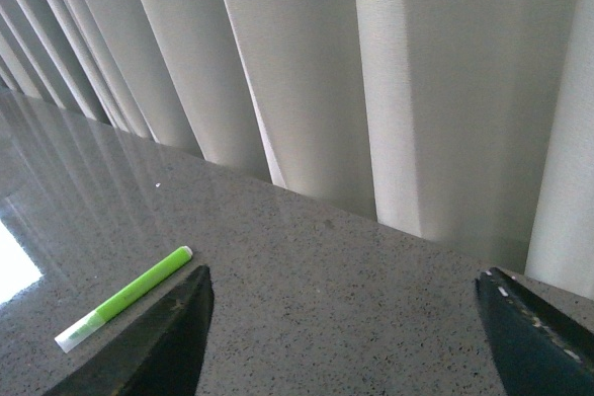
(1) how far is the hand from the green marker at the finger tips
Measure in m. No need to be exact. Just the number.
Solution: 0.32
